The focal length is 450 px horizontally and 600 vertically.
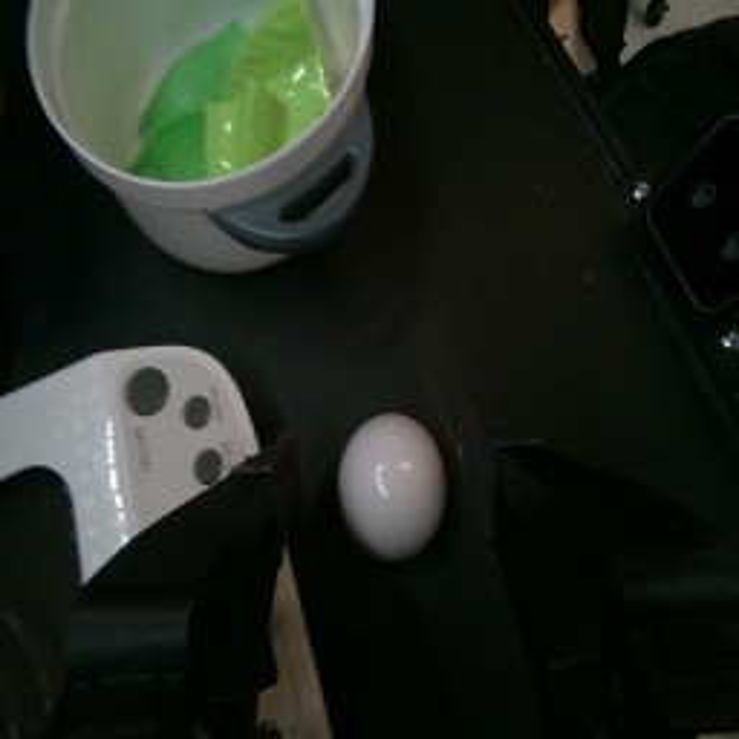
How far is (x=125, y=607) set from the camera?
0.070 meters

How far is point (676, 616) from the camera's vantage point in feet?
0.235

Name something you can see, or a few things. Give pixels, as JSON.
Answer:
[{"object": "white game controller", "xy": [128, 434]}]

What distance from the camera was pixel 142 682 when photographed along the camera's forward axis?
0.069 meters

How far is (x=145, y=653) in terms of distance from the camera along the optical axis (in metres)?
0.069

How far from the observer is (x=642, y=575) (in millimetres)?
72

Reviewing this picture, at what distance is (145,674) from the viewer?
6.9 centimetres
